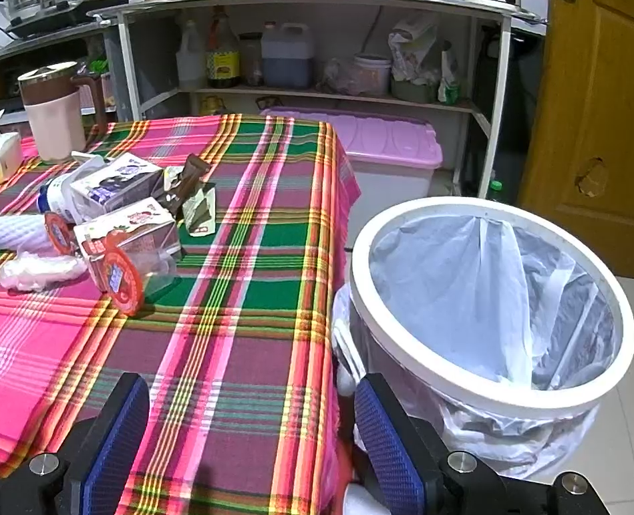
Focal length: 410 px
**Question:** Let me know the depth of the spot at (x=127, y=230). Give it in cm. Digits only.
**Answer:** 28.0

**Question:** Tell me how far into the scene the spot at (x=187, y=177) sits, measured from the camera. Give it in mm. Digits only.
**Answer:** 362

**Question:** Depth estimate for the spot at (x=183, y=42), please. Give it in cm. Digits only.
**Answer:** 117.7

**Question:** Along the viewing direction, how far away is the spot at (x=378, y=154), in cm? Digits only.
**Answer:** 98.7

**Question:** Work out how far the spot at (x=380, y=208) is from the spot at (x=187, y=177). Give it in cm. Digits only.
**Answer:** 77.5

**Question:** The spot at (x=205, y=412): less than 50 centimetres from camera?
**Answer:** Yes.

